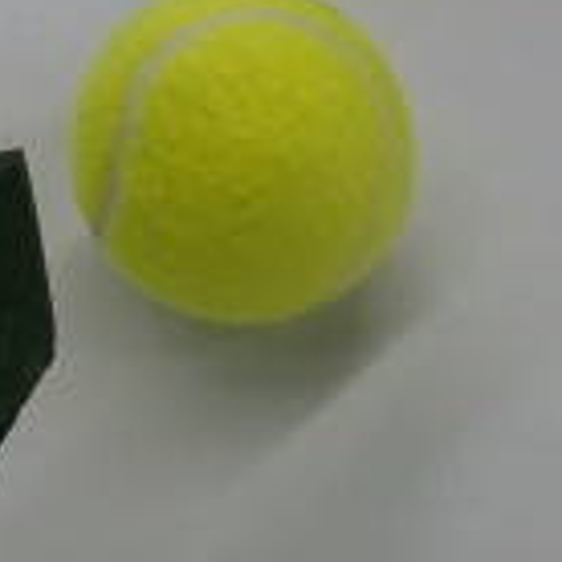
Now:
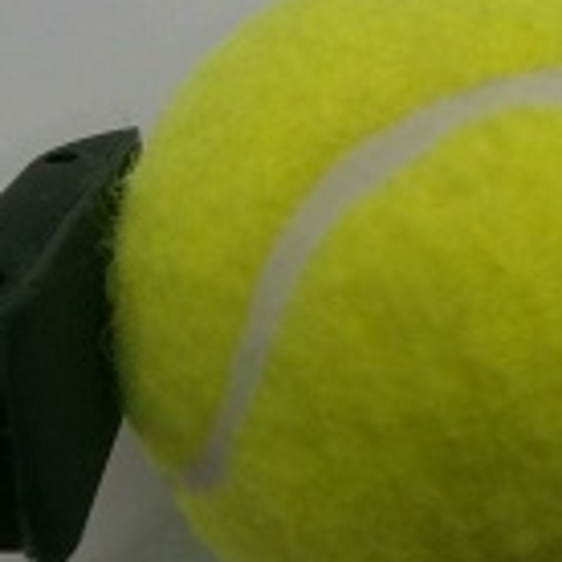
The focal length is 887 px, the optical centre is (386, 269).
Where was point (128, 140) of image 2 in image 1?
on the gripper
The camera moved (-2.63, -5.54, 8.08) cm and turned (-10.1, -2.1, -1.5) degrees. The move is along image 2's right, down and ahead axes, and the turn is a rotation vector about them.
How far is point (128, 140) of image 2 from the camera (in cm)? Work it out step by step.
In image 1: it moves with the camera, so can't triangulate
Estimated depth ~ 10.0 cm
